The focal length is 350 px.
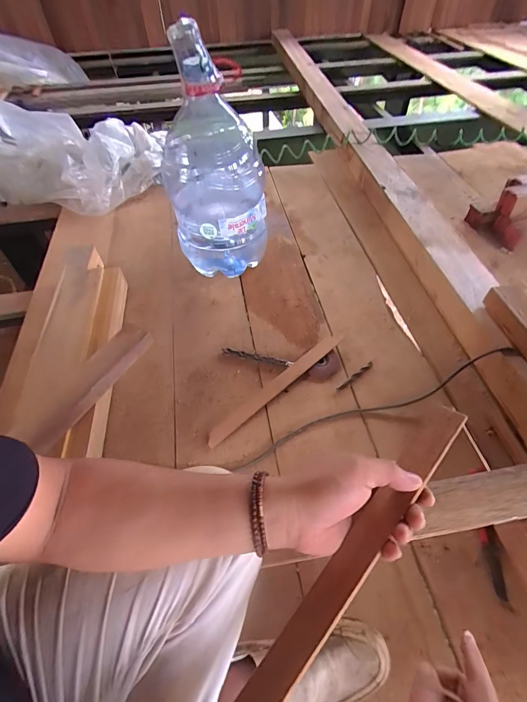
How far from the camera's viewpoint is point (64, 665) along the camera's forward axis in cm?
31.5

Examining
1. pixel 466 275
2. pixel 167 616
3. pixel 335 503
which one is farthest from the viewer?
pixel 466 275

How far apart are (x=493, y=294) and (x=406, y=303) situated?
0.20 m

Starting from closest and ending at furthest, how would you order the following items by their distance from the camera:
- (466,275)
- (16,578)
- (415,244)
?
(16,578)
(466,275)
(415,244)

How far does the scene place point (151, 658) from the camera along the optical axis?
12.58 inches

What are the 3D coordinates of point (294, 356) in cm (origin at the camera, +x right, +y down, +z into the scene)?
(7.1, 1.2, 80.9)

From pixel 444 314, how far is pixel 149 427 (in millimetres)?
732

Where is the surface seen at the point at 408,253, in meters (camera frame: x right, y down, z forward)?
(0.406, -0.274, 0.975)

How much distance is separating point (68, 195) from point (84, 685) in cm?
139.3

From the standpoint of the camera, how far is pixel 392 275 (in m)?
0.99

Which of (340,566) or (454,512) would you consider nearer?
(340,566)

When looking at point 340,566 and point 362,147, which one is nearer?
point 340,566

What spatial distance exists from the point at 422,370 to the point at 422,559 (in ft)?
1.30

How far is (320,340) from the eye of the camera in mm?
830

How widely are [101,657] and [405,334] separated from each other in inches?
31.88

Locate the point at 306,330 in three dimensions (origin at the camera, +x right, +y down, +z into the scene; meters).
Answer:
(0.105, -0.050, 0.859)

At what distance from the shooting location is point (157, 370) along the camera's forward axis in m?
0.78

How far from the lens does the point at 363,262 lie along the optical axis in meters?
0.96

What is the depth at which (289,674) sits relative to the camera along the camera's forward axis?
0.27 meters

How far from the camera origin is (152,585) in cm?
32.5

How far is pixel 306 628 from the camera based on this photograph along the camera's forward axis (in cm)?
28.0

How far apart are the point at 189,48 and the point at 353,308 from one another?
0.65 m
